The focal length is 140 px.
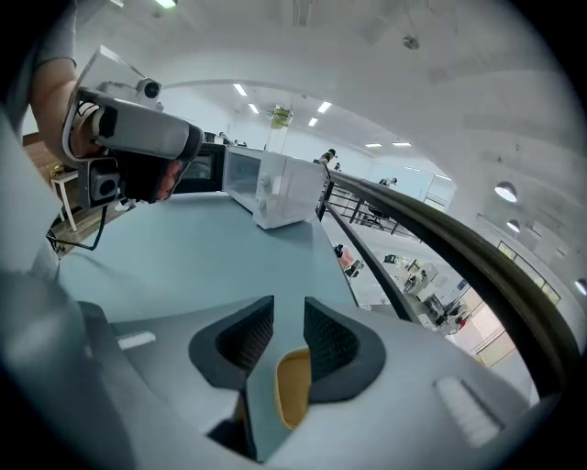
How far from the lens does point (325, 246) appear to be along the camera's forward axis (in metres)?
0.505

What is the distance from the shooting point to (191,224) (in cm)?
41.1

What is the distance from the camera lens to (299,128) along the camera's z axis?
200.15 inches

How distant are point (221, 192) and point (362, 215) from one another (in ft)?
10.539

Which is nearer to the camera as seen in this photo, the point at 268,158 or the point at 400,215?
the point at 400,215

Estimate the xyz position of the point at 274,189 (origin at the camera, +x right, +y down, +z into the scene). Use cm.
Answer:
(-4.9, -12.6, 41.2)

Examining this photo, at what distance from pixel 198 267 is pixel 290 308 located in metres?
0.225

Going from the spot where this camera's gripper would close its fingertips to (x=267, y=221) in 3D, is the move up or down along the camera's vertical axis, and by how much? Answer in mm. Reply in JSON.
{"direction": "up", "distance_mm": 83}

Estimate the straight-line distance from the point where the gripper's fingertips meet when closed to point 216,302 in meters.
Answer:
0.197

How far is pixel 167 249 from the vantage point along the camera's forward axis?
294 millimetres

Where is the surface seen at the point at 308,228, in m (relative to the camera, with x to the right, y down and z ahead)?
(0.078, -0.011, 0.605)

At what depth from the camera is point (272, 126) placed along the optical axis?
0.440 metres

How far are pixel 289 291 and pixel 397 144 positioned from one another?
6.298m

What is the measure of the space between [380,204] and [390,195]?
48 mm

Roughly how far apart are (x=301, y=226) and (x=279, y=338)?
1.478 ft

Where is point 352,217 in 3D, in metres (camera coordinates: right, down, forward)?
(1.295, -0.284, 2.755)

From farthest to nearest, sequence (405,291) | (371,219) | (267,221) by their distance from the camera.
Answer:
(405,291) > (371,219) > (267,221)

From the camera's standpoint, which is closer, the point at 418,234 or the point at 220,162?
the point at 418,234

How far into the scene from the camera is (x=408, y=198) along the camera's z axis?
307 millimetres

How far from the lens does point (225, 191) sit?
2.271 feet

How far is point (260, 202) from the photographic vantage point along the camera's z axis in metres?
0.434

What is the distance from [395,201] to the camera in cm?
34.4

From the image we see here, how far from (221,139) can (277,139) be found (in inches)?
211.15

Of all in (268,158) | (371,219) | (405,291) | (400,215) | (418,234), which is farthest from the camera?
(405,291)

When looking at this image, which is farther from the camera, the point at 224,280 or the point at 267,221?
the point at 267,221

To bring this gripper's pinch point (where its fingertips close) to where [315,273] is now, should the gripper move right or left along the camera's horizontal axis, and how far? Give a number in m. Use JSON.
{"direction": "right", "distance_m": 0.076}

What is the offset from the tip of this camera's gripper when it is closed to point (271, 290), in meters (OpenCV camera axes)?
(-0.036, 0.077, 0.180)
